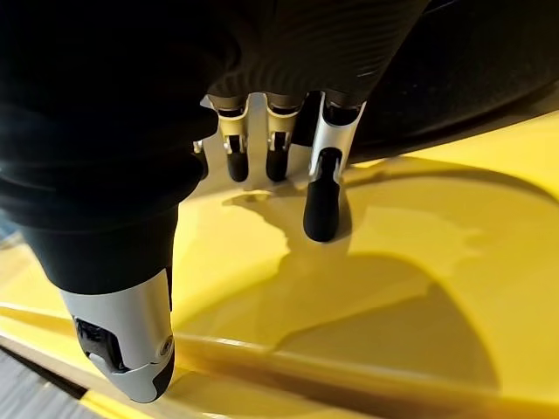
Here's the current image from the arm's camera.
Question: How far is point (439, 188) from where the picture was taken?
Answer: 11.7 cm

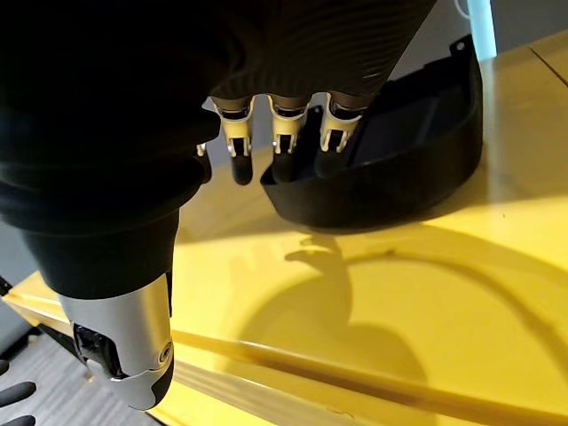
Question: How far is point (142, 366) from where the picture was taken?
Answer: 8.2 cm

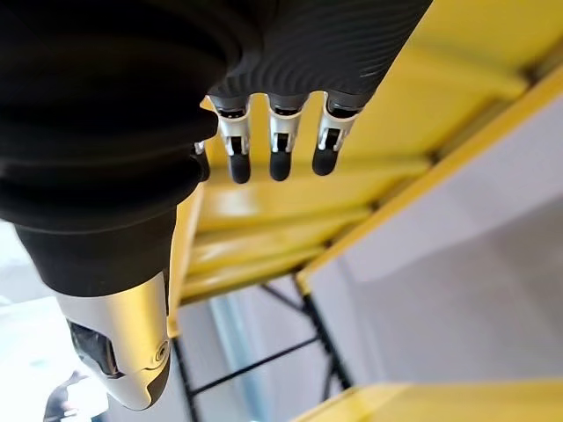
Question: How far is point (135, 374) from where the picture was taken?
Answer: 8.3 cm

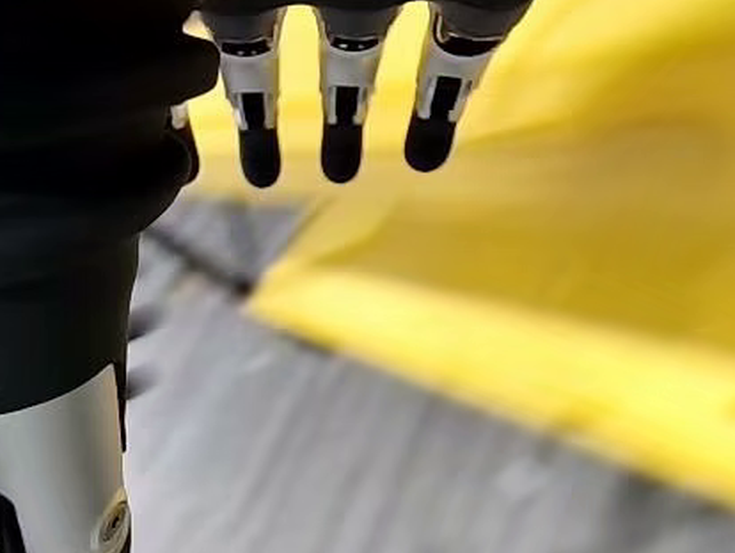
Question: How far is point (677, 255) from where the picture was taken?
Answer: 41.6 cm

